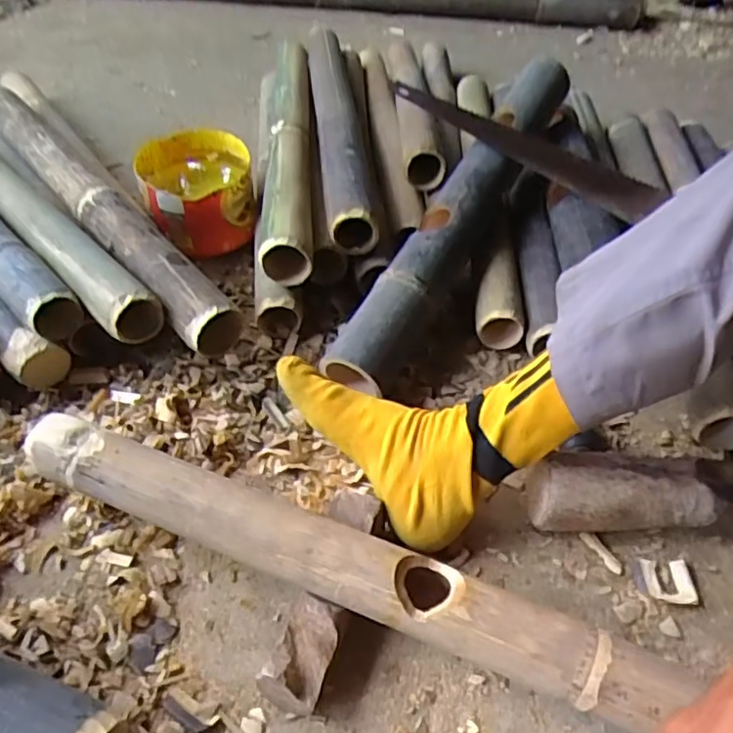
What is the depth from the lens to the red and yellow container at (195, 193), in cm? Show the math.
Opposite edges: (194, 128), (195, 258)
Actual size across the line of sight: about 17.2 cm
Size in the image = sqrt((195 - 194)^2 + (258 - 128)^2) = 130 px
Focal length: about 640 px
Depth = focal length * actual size / size in the image = 640 * 17.2 / 130 = 84.7 cm
